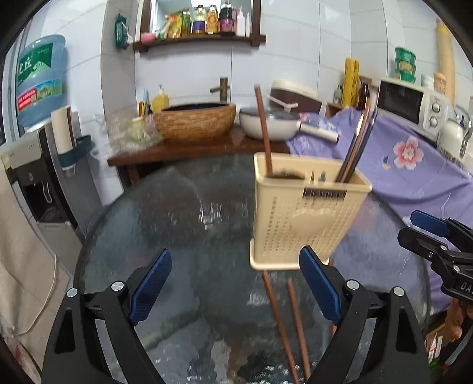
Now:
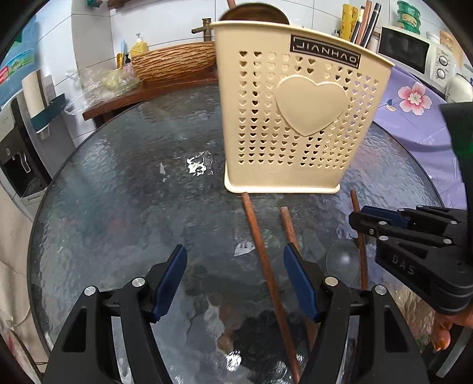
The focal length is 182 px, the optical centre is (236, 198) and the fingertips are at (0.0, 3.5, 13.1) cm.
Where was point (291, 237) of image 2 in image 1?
[294, 302]
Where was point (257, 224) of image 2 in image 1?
[271, 289]
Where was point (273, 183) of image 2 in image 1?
[284, 262]
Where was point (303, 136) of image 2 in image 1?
[304, 237]
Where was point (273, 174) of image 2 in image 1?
[283, 257]
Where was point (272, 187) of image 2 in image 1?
[283, 265]
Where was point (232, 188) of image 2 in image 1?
[255, 265]
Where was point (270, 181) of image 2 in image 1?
[281, 261]
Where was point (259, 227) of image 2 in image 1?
[272, 291]
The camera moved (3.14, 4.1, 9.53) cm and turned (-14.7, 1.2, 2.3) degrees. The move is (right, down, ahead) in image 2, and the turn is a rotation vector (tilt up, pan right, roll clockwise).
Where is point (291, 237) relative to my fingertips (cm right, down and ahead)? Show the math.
Match in image 1: (294, 302)
Lens distortion: too large to triangulate
Depth by eye ≈ 15.1 cm
Right of the camera ≈ 4.8 cm
Down from the camera ≈ 3.4 cm
From the fingertips = (right, down, depth) − fingertips = (4.8, 3.4, 15.1) − (0.0, 3.5, 13.1) = (4.8, -0.1, 2.0) cm
If I closed now, would that point be between the fingertips? no
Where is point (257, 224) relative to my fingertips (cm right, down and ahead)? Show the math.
Match in image 1: (271, 289)
Lens distortion: too large to triangulate
Depth by eye ≈ 16.6 cm
Right of the camera = (x − centre x) × depth / focal length = (257 − 236) × 16.6 / 182 = 1.9 cm
Down from the camera = (y − centre y) × depth / focal length = (224 − 198) × 16.6 / 182 = 2.4 cm
From the fingertips = (right, down, depth) − fingertips = (1.9, 2.4, 16.6) − (0.0, 3.5, 13.1) = (1.9, -1.1, 3.5) cm
If I closed now, would that point be between the fingertips? no
